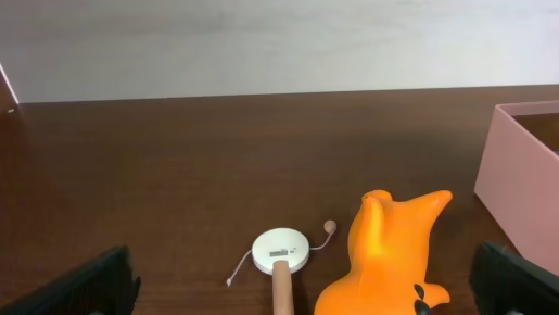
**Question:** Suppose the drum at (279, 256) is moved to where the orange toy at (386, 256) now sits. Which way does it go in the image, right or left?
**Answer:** Right.

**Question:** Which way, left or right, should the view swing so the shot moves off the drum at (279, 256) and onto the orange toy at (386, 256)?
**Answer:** Right.

